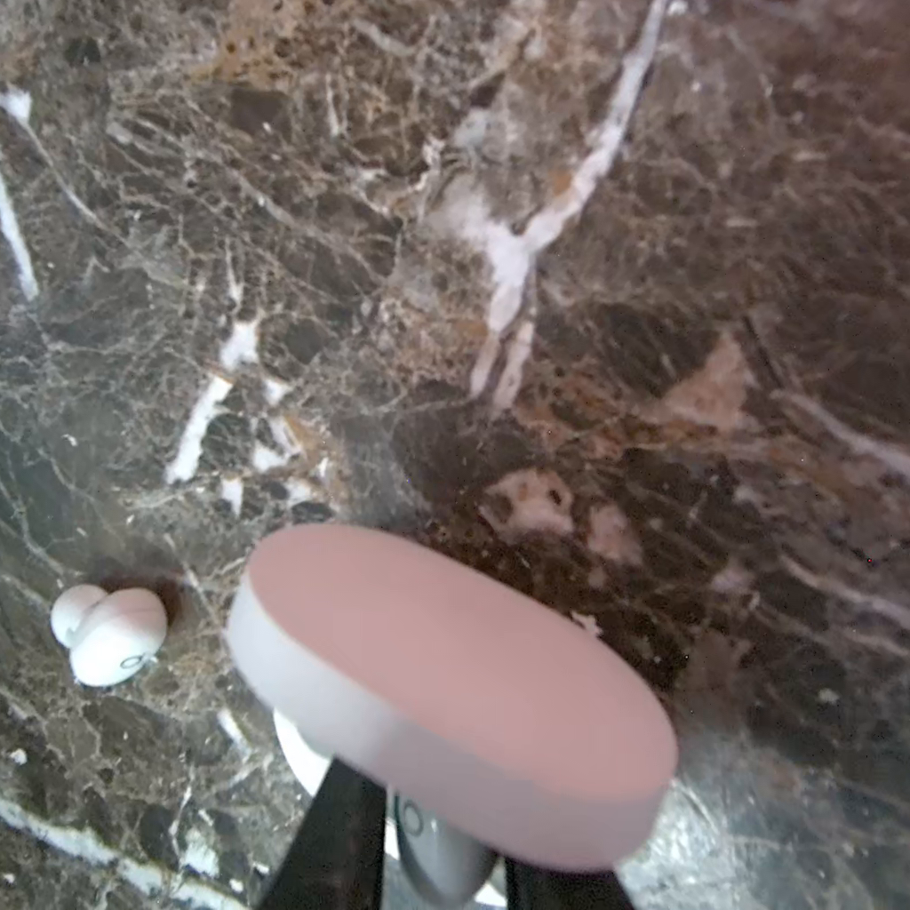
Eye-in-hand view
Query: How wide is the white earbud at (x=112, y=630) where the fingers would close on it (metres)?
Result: About 0.018 metres.
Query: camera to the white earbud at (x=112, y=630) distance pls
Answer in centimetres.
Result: The depth is 12.3 centimetres.
